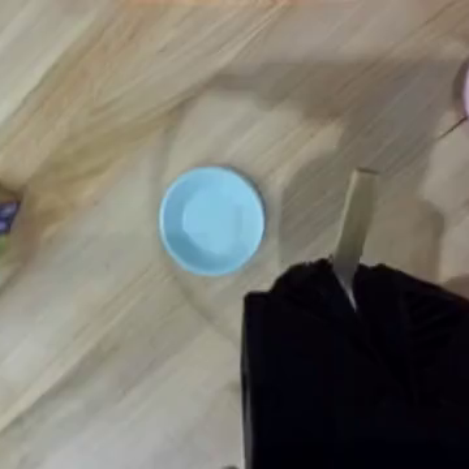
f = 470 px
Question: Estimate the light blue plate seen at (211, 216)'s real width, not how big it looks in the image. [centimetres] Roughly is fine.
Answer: 8 centimetres.

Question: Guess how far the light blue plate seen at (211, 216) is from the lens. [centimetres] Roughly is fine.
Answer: 36 centimetres.

